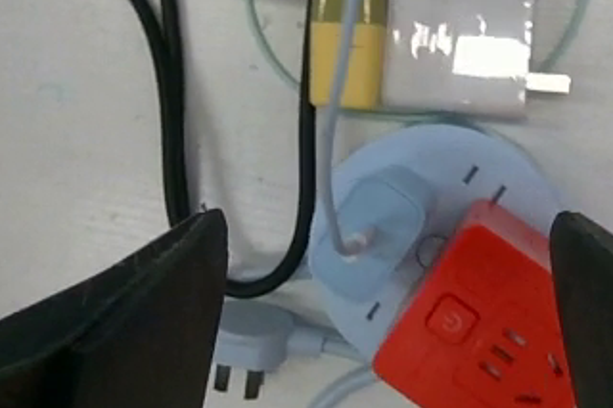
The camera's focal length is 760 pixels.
If a spotlight crossed the photo starting at the right edge, would it light the red cube socket at [476, 353] before or after lighting the centre?
Answer: Before
Should the operator aim the camera further right or left to push the red cube socket at [476, 353] out of the frame sooner?
Answer: Left
